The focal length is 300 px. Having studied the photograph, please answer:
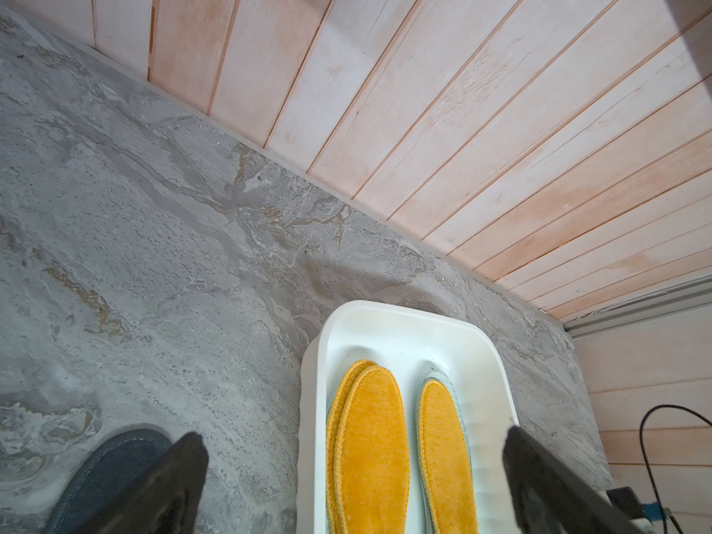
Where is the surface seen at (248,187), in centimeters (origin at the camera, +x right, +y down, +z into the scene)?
(-11.9, -8.2, 33.2)

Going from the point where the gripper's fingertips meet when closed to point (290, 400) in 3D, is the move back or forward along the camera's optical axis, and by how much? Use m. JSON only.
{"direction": "forward", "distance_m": 0.175}

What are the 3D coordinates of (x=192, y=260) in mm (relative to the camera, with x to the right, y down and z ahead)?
(-147, -5, 269)

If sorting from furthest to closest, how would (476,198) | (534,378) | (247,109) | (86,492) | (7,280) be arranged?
(534,378), (476,198), (247,109), (7,280), (86,492)

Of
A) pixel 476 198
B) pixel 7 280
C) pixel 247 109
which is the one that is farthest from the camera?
pixel 476 198

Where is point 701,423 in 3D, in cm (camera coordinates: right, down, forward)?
(59.2, 25.1, 50.6)

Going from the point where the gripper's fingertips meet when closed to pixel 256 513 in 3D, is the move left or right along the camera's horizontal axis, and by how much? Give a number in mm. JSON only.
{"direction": "left", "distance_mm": 75}

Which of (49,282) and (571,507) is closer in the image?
(571,507)

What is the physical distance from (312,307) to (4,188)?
249 mm

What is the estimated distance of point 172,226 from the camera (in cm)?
27.1

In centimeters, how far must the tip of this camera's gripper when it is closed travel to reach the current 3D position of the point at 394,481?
20.3

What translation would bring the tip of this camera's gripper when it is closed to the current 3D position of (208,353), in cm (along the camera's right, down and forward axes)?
(-12.2, 1.5, 15.2)

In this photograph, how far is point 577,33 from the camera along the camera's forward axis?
28.8 centimetres

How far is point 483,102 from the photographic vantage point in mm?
339

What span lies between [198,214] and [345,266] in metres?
0.165

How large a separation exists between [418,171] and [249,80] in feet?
0.750

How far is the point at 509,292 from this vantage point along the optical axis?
0.613 m

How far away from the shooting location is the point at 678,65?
30.3cm

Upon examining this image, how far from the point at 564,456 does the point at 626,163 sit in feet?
1.365

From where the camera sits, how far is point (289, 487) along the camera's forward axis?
0.241 m

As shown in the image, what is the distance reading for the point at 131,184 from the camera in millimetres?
266

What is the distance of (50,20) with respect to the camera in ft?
0.977

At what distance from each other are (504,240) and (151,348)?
502 mm

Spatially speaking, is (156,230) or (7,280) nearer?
(7,280)

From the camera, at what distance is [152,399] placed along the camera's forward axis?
8.46 inches

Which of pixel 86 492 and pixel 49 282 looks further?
pixel 49 282

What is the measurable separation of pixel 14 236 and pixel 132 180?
88 mm
